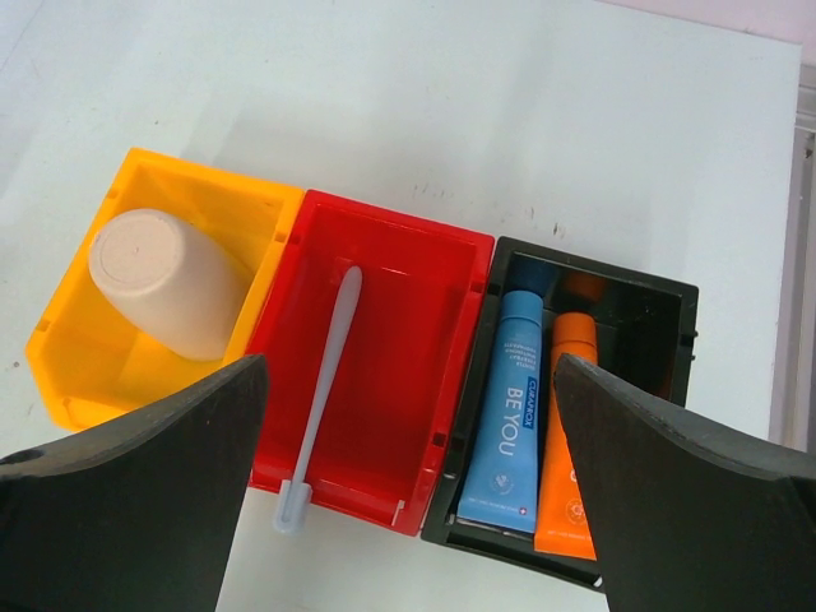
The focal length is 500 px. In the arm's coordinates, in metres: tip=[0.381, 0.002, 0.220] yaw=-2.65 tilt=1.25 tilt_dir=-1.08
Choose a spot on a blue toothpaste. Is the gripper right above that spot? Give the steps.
Blue toothpaste: pixel (500, 496)
Where the gripper would land: (411, 437)
Offset right in the picture ≈ 0.051 m
Offset up in the picture ≈ -0.038 m
Picture right, in the arm's axes = (cos(yaw), sin(yaw)) = (cos(-2.65), sin(-2.65)) = (-0.882, -0.472)
Picture up, in the arm's axes = (-sin(yaw), cos(yaw)) = (0.472, -0.882)
Move = offset right × picture right + offset up × picture up = 0.051 × (-0.882, -0.472) + (-0.038) × (0.472, -0.882) = (-0.063, 0.009) m
Goal = tip + move = (0.381, 0.002) + (-0.063, 0.009) = (0.318, 0.011) m
Distance to move = √((-0.063)² + 0.009²) = 0.064 m
Lined up (within 0.02 m)? 0.064 ≥ 0.02, so no
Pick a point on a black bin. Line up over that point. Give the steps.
Black bin: pixel (644, 313)
Where the gripper would land: (411, 437)
Offset right in the picture ≈ 0.148 m
Offset up in the picture ≈ 0.071 m
Picture right, in the arm's axes = (cos(yaw), sin(yaw)) = (cos(-2.65), sin(-2.65)) = (-0.882, -0.472)
Picture up, in the arm's axes = (-sin(yaw), cos(yaw)) = (0.472, -0.882)
Move = offset right × picture right + offset up × picture up = 0.148 × (-0.882, -0.472) + 0.071 × (0.472, -0.882) = (-0.097, -0.132) m
Goal = tip + move = (0.381, 0.002) + (-0.097, -0.132) = (0.284, -0.130) m
Distance to move = √((-0.097)² + (-0.132)²) = 0.164 m
Lined up before moving (within 0.02 m)? 0.164 ≥ 0.02, so no
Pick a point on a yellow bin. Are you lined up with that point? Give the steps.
Yellow bin: pixel (97, 369)
Where the gripper would land: (411, 437)
Offset right in the picture ≈ -0.208 m
Offset up in the picture ≈ 0.040 m
Picture right, in the arm's axes = (cos(yaw), sin(yaw)) = (cos(-2.65), sin(-2.65)) = (-0.882, -0.472)
Picture up, in the arm's axes = (-sin(yaw), cos(yaw)) = (0.472, -0.882)
Move = offset right × picture right + offset up × picture up = -0.208 × (-0.882, -0.472) + 0.040 × (0.472, -0.882) = (0.202, 0.063) m
Goal = tip + move = (0.381, 0.002) + (0.202, 0.063) = (0.583, 0.065) m
Distance to move = √(0.202² + 0.063²) = 0.212 m
Lined up (within 0.02 m)? 0.212 ≥ 0.02, so no
